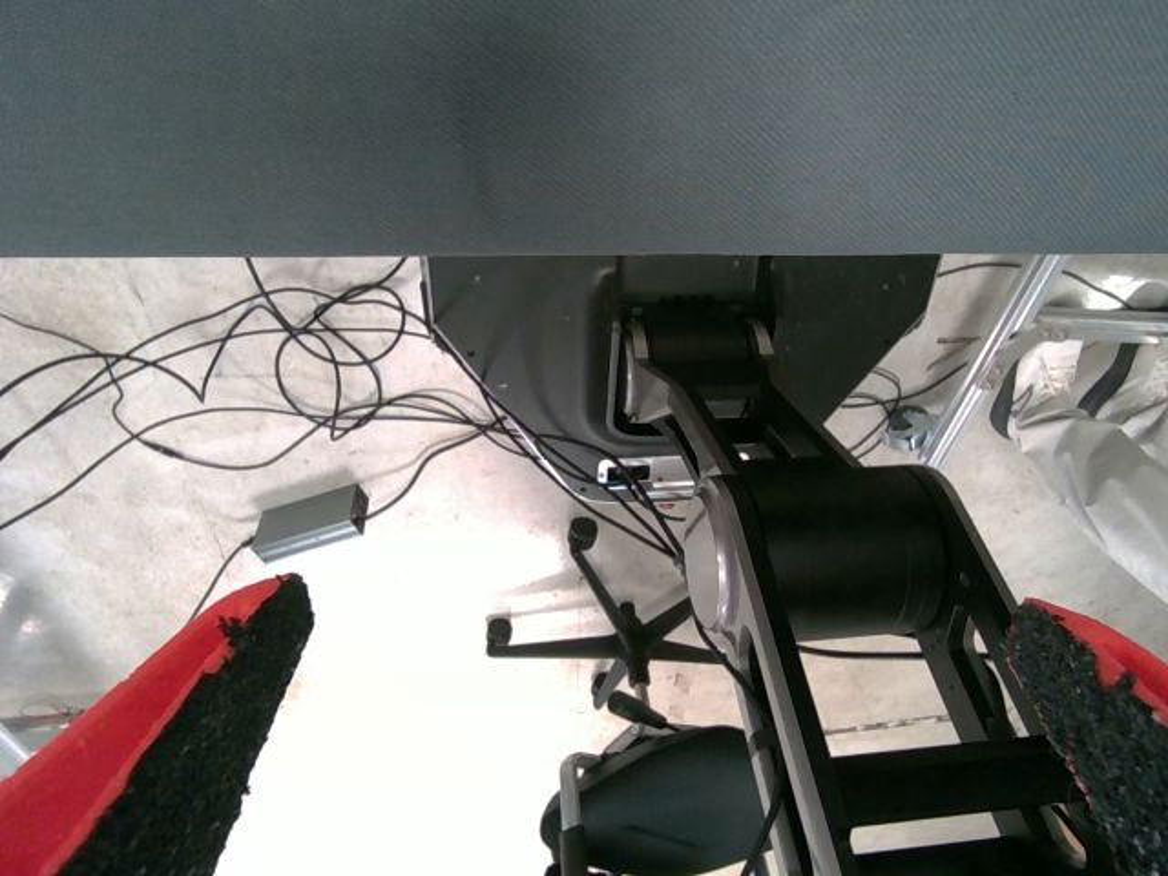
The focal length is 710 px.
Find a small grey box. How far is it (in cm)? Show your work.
Pixel: (325, 519)
Edge pixels: (253, 539), (367, 506)
Span in pixels = √((367 − 253)² + (539 − 506)²) = 119 px
Actual span ≈ 22.3 cm
Distance = focal length × actual span ÷ span in pixels = 710 × 22.3 ÷ 119 = 133.1 cm
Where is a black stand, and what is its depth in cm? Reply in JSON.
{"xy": [634, 643], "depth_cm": 158.1}
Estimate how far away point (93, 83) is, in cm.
12.8
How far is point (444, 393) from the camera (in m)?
1.25
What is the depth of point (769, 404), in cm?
73.8
